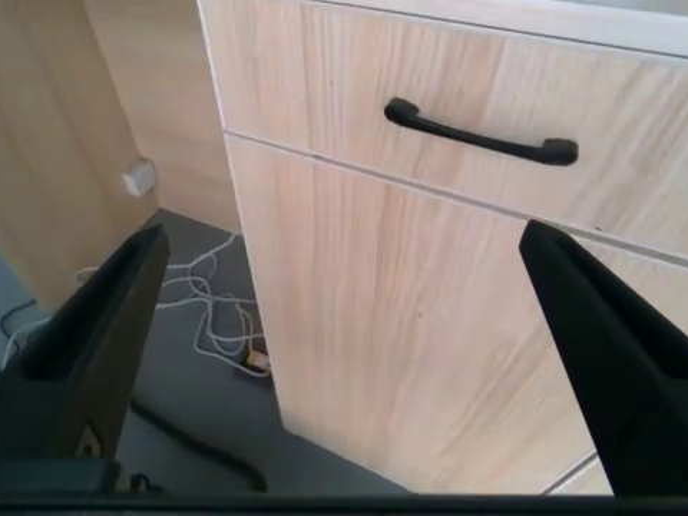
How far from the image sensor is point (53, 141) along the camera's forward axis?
1120 mm

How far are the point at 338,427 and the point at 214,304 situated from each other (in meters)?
0.561

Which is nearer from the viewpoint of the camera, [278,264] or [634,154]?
[634,154]

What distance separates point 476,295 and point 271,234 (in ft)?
0.768

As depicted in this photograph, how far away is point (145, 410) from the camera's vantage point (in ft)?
3.700

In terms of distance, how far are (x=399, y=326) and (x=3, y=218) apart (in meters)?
1.022

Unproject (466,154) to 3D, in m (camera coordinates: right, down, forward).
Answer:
(0.094, -0.080, 0.365)

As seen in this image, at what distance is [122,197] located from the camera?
1.392m

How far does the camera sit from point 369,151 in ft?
1.306

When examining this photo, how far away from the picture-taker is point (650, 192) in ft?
1.106

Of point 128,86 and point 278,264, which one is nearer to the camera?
point 278,264

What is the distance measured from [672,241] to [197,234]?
132.0cm

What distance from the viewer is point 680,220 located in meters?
0.344

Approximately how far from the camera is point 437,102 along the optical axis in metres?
0.343

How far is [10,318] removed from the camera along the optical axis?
1.298m

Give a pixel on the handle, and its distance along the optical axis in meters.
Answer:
(479, 138), 0.336 meters

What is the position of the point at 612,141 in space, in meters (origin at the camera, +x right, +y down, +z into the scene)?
(0.177, -0.077, 0.319)

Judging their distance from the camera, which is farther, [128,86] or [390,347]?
[128,86]
